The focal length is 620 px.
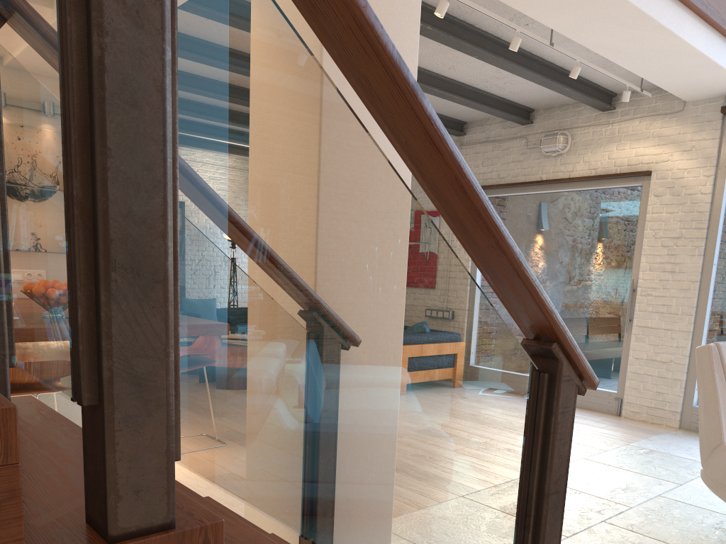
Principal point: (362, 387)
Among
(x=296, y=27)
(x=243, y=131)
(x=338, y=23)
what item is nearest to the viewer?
(x=243, y=131)

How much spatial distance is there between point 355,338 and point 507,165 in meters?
6.39

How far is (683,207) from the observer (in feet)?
17.9

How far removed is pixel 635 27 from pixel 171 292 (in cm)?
425

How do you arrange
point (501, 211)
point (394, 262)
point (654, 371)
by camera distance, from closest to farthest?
point (394, 262) < point (654, 371) < point (501, 211)

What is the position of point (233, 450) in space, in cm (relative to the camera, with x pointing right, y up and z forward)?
(-19, -9, 91)

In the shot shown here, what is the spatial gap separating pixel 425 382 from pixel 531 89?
5.60m

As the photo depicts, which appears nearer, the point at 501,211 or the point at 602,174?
the point at 602,174

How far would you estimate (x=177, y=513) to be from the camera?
88 centimetres

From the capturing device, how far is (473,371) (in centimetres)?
126

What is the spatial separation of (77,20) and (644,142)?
6047 mm

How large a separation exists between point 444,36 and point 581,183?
2551 millimetres

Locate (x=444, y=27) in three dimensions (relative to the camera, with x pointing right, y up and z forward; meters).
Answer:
(0.57, 2.49, 4.28)

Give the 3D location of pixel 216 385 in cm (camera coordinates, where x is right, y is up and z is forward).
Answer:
(-21, 0, 87)

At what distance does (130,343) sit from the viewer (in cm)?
74

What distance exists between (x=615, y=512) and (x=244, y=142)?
3.28 metres

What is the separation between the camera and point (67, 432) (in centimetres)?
126

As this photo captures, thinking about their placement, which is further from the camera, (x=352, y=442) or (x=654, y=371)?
(x=654, y=371)

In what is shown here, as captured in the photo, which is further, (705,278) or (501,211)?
(501,211)

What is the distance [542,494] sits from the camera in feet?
4.84

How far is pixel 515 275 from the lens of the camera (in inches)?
49.4

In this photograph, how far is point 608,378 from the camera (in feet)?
20.4

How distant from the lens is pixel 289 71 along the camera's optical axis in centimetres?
87
